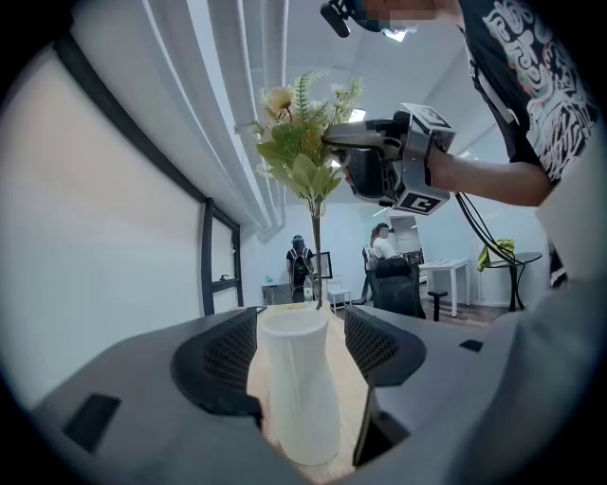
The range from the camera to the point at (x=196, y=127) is 0.621 m.
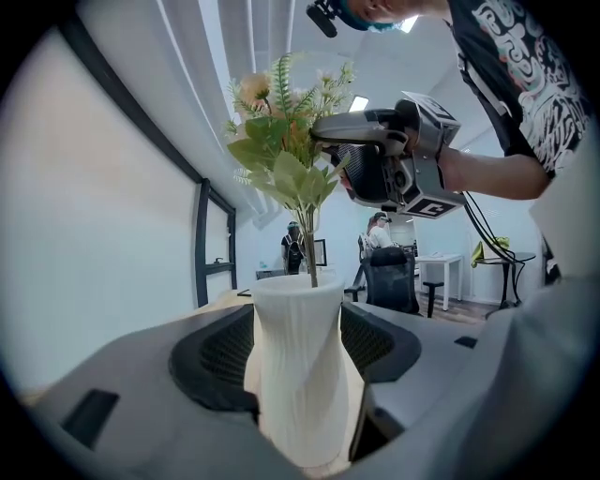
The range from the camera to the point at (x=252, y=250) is 2.185 m.
